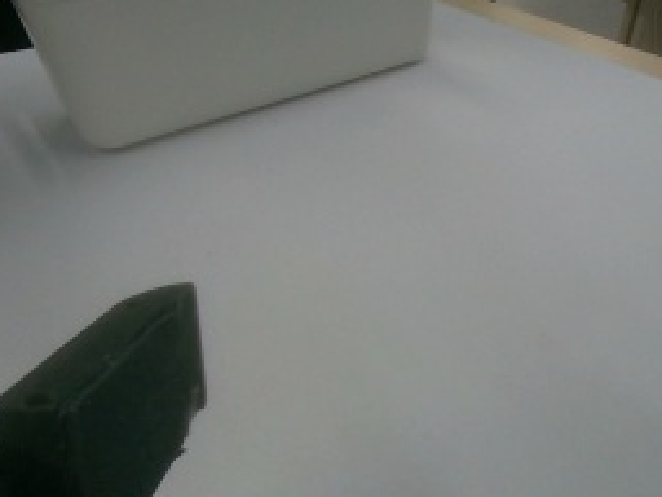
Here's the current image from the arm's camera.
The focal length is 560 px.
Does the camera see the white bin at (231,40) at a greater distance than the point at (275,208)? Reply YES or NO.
YES
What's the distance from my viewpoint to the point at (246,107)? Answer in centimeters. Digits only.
38.4
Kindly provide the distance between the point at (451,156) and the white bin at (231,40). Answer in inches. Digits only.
6.0
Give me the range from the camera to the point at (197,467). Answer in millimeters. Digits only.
194
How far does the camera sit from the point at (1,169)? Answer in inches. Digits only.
13.9
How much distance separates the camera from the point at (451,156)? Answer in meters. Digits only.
0.337
